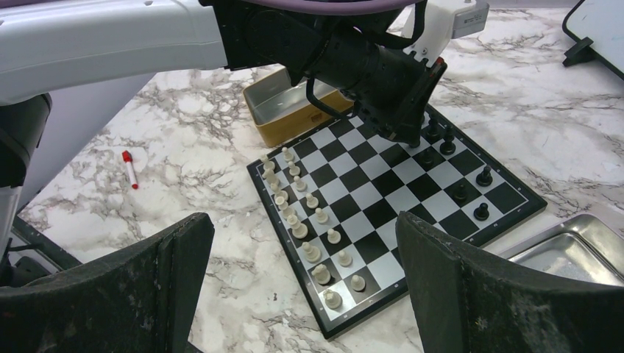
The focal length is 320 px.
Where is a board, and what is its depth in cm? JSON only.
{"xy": [367, 176], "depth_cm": 43.0}
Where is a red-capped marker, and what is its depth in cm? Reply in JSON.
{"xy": [126, 154], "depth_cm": 61.5}
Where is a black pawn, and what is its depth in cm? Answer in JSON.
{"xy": [482, 213], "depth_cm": 35.3}
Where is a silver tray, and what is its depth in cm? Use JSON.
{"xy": [575, 251], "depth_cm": 32.3}
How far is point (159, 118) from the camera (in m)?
0.68
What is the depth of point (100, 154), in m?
0.66
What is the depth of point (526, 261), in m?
0.33
